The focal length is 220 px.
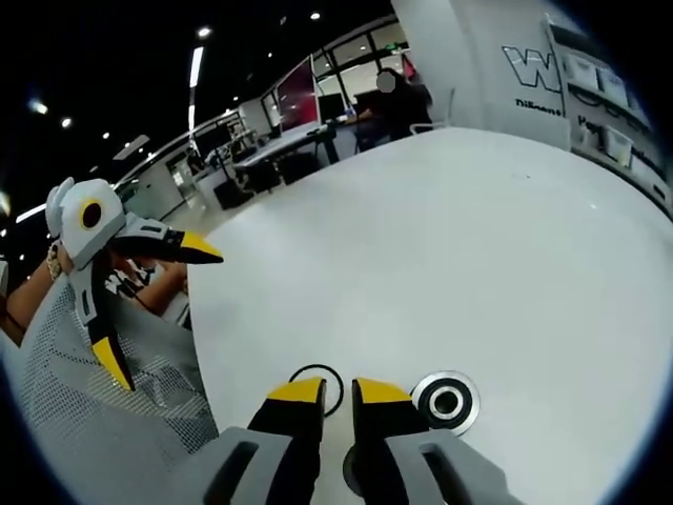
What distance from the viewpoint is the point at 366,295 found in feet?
0.639

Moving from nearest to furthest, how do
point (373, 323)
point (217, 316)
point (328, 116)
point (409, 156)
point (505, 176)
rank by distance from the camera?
1. point (373, 323)
2. point (217, 316)
3. point (505, 176)
4. point (409, 156)
5. point (328, 116)

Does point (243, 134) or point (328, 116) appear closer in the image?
point (328, 116)

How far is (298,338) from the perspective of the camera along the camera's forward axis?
0.178 meters

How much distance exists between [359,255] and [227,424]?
0.686 feet

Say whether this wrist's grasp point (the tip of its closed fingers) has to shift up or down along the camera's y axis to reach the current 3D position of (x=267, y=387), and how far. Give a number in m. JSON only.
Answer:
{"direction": "down", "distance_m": 0.030}

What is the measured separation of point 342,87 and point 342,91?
0.062 meters

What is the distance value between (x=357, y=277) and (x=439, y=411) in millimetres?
145

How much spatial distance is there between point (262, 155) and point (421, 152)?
0.419 metres

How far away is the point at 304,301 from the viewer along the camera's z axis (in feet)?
0.687

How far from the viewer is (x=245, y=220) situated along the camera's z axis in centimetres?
43.9

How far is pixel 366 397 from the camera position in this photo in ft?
0.270

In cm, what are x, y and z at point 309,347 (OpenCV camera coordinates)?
(-2.3, 6.3, 16.9)

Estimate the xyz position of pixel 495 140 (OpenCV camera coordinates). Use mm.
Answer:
(547, -449, 533)

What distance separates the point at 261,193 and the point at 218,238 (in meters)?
3.288

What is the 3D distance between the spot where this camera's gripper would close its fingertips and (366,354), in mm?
31

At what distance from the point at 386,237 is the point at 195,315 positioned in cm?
26.0

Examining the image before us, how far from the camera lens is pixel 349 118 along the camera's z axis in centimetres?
176.9

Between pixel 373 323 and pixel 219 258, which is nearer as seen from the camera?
pixel 373 323

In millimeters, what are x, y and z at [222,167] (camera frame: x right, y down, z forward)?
(-1866, -1628, 2948)

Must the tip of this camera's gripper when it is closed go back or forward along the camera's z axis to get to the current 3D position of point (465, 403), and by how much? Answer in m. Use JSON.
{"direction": "back", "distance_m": 0.036}

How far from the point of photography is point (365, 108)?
1.647 m

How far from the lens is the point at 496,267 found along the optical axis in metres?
0.172

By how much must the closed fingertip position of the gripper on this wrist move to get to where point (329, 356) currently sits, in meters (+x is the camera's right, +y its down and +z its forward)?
(-0.011, 0.004, 0.033)

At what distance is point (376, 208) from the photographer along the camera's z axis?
312 millimetres

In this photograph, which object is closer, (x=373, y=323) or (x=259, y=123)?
(x=373, y=323)

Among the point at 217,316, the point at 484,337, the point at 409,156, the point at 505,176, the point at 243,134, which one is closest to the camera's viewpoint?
the point at 484,337
